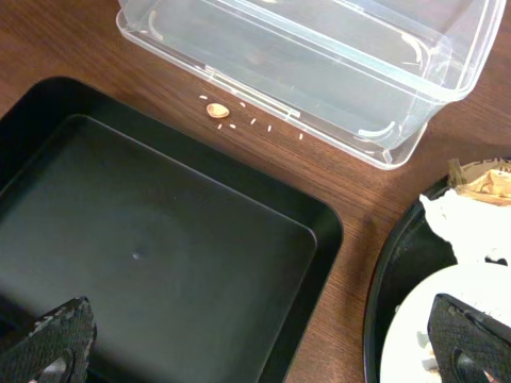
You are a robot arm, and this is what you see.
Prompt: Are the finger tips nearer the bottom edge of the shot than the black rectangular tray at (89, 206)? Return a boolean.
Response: True.

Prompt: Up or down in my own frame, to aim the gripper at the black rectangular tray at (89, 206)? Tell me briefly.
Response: It's down.

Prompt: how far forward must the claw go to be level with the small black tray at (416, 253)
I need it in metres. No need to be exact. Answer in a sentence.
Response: Moving straight along its axis, the tool tip reaches the level of the small black tray at (416, 253) after 0.17 metres.

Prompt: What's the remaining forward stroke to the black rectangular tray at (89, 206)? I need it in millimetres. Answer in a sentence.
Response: Only counting the approach direction, the black rectangular tray at (89, 206) is forward of the fingertip plane by 175 millimetres.

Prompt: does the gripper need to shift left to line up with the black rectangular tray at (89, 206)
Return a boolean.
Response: True

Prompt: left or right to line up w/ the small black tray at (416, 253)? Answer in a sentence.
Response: To bring the tool in line with the small black tray at (416, 253), nudge it right.

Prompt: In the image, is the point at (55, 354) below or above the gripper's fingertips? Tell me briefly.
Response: The point at (55, 354) appears below the gripper's fingertips in the image.

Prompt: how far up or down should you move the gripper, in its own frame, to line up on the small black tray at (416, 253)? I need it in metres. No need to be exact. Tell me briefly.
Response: Go 0.10 metres down.

